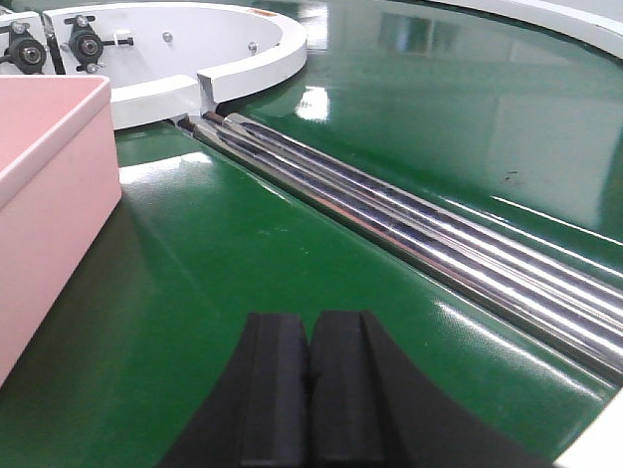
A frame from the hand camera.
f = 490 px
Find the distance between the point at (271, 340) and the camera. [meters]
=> Around 0.102 meters.
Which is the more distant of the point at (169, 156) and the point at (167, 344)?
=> The point at (169, 156).
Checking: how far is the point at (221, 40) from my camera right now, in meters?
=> Around 0.971 meters.
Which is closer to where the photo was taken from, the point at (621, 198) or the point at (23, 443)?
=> The point at (23, 443).
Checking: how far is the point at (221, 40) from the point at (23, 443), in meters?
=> Around 0.878 meters.
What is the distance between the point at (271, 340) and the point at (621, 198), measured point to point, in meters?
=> Around 0.436 meters.
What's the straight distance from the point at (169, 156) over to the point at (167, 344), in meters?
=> Around 0.253 meters.
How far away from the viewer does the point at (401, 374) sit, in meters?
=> Around 0.089 meters.
